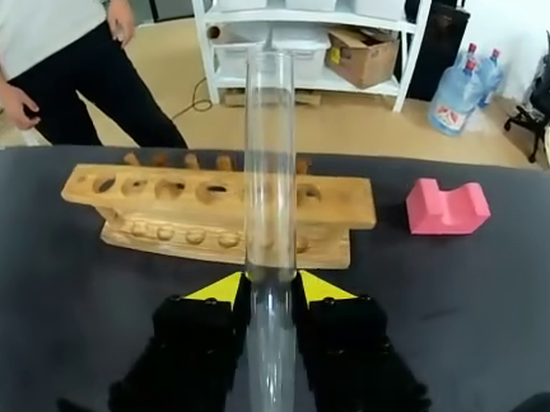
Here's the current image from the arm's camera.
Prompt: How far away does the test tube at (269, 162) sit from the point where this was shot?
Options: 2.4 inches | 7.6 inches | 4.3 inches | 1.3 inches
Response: 4.3 inches

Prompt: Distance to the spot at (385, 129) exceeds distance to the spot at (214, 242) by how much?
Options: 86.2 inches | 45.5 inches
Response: 45.5 inches

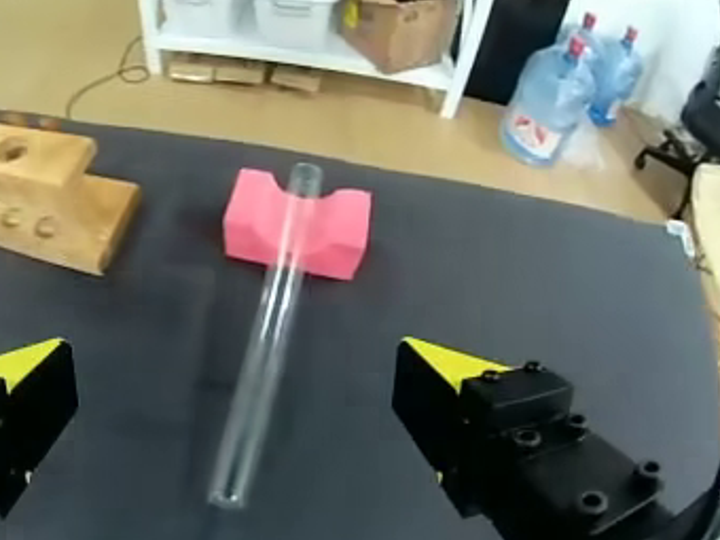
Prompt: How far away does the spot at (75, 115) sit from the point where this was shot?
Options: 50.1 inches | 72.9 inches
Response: 50.1 inches

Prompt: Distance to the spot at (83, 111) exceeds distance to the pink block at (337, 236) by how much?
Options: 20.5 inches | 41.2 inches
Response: 41.2 inches

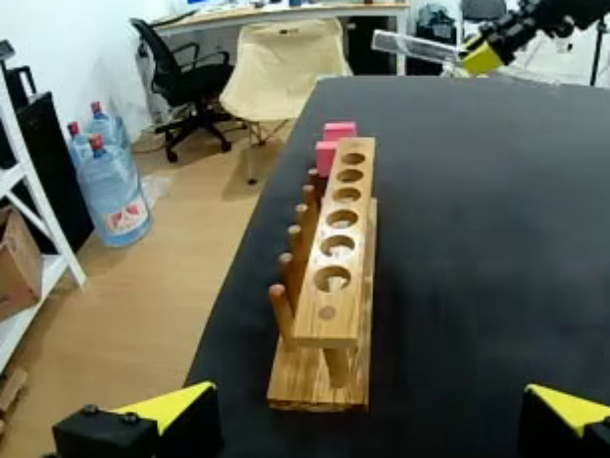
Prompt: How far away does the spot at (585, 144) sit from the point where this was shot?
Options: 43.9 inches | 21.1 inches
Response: 21.1 inches

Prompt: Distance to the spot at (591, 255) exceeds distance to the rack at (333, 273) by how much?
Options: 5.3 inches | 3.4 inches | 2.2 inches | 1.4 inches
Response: 3.4 inches

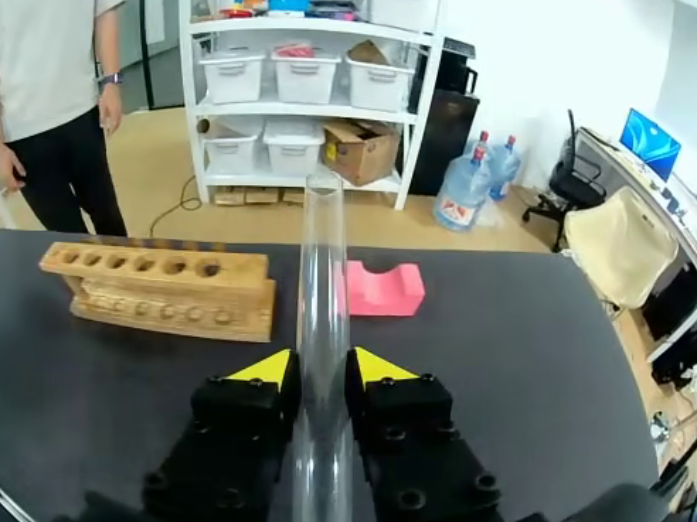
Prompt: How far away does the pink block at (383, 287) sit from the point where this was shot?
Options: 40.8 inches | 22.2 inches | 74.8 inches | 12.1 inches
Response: 12.1 inches

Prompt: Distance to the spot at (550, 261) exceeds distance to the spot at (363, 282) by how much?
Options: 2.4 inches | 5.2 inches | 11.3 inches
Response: 5.2 inches

